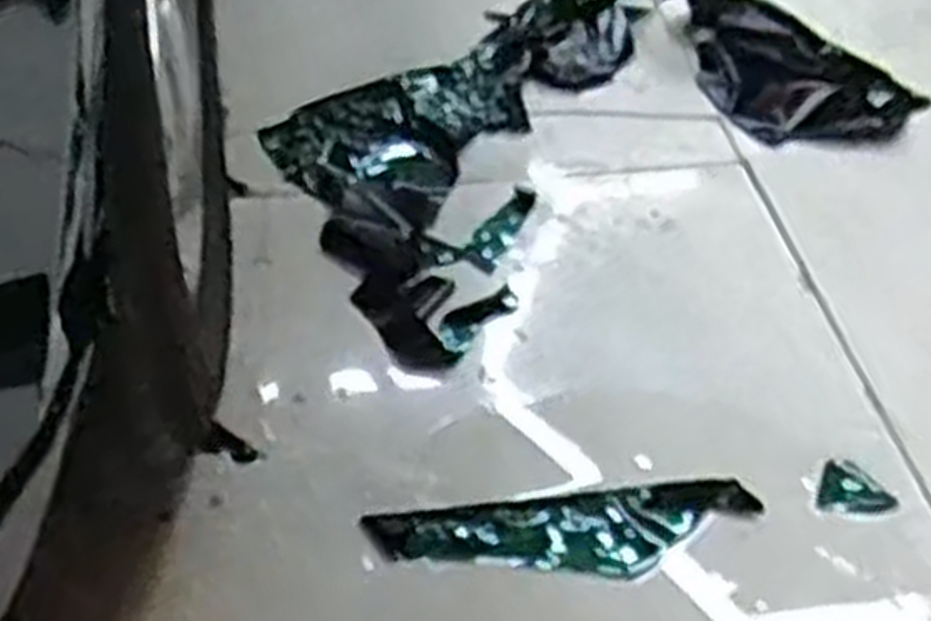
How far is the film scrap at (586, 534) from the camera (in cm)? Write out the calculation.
Opposite edges: (377, 550), (764, 511)
Physical size ~ 26.7 cm
Apparent size = sqrt((764 - 377)**2 + (550 - 511)**2) = 389 px
Focal length ~ 1320 px
Distance = focal length * physical size / apparent size = 1320 * 26.7 / 389 = 90.6 cm
